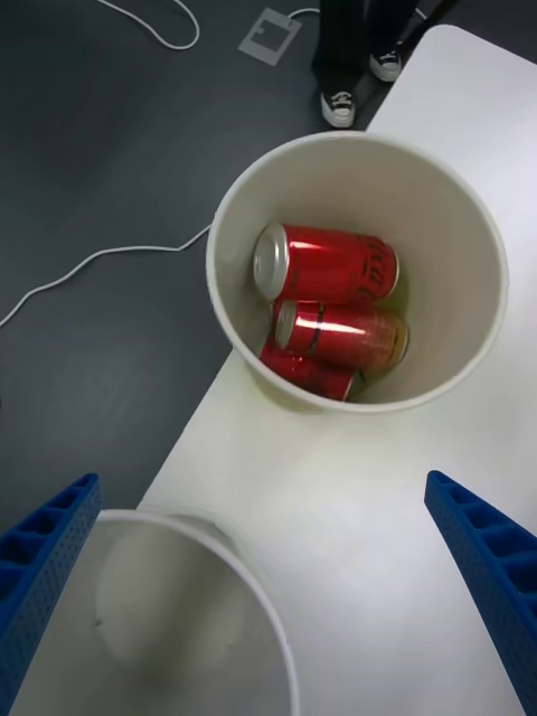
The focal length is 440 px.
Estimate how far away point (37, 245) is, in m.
1.346
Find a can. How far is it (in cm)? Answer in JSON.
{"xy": [282, 262], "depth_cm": 35.3}
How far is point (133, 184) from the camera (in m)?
1.413
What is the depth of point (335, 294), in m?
0.387
